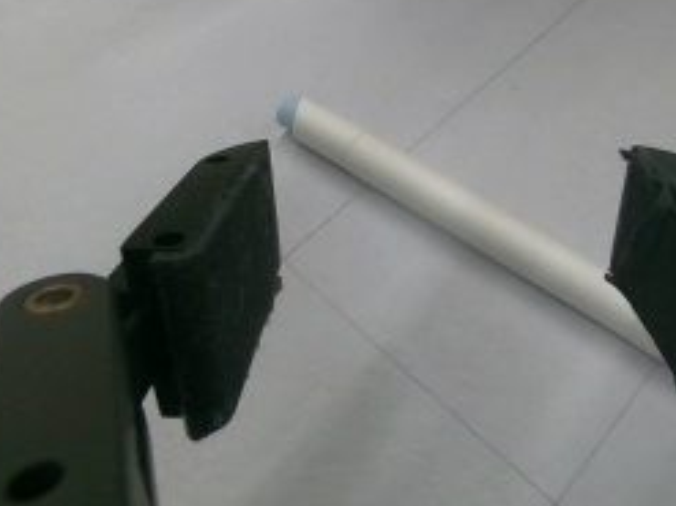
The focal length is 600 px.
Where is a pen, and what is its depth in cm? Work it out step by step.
Pixel: (458, 209)
Edges: (465, 241), (488, 204)
Apparent size = sqrt((488 - 465)^2 + (241 - 204)^2) = 44 px
True size ≈ 1.2 cm
Distance = focal length * true size / apparent size = 600 * 1.2 / 44 = 16.4 cm
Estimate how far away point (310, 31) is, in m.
0.209
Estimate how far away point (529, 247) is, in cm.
15.4
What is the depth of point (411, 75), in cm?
19.8
